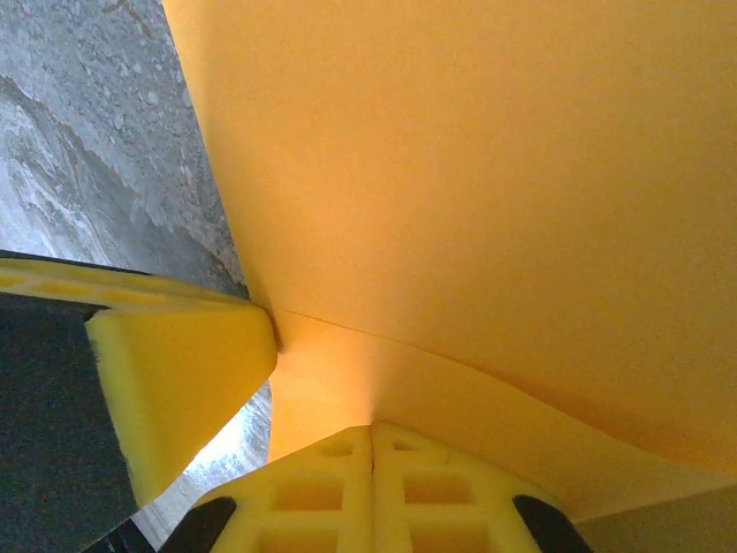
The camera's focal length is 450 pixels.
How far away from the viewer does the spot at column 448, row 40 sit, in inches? 2.1 inches.
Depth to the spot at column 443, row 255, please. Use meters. 0.065 meters.
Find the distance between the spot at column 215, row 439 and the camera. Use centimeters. 16.0 centimeters.
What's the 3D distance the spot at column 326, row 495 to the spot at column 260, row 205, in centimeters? 5.5 centimeters.
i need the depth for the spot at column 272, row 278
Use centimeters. 9.7 centimeters.
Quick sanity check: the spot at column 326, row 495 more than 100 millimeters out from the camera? Nope.
